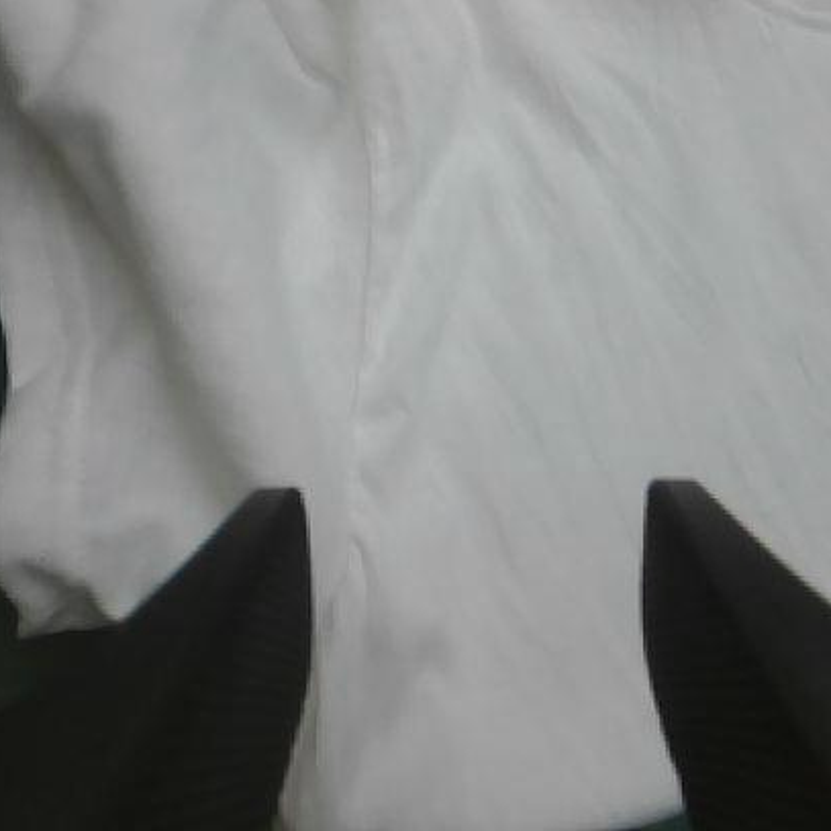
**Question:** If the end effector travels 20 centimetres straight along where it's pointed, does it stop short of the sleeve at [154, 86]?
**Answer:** No.

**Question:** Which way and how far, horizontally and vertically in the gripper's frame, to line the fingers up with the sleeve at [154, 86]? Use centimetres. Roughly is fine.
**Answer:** Left by 7 centimetres, then up by 4 centimetres.

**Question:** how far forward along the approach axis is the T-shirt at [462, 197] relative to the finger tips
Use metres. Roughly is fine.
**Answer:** 0.16 metres.

